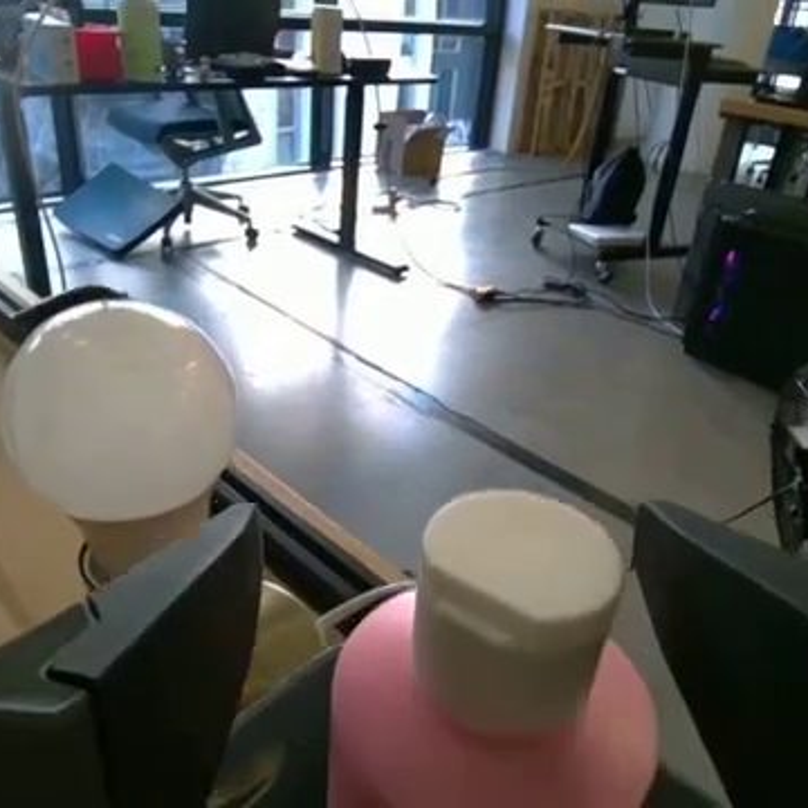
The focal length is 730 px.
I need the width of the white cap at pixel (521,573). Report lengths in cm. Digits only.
2.4
